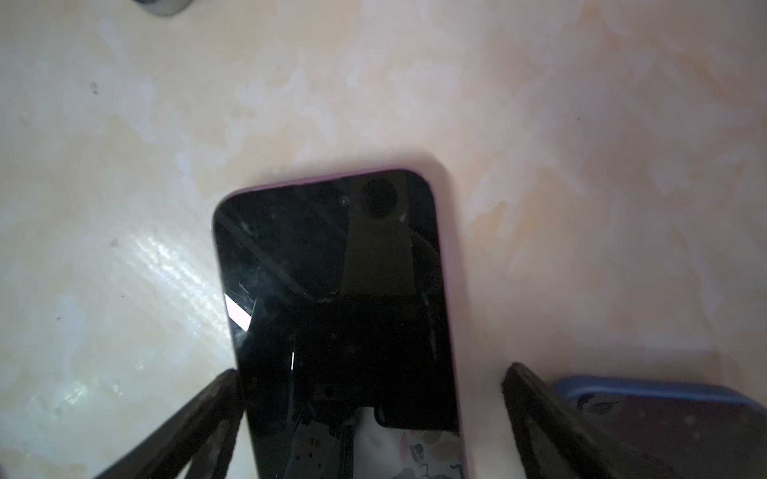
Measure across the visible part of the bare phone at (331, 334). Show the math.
Physical size ~ 7.2 cm
Edges: (234, 345), (447, 321)
Apparent size = sqrt((447 - 234)**2 + (345 - 321)**2) = 214 px
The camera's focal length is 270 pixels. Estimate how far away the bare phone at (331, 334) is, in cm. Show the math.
Distance = focal length * physical size / apparent size = 270 * 7.2 / 214 = 9.1 cm
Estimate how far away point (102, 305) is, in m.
0.098
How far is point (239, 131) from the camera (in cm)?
9.4
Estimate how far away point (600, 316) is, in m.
0.097
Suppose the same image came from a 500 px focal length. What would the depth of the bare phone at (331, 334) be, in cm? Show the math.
Distance = focal length * physical size / apparent size = 500 * 7.2 / 214 = 16.8 cm
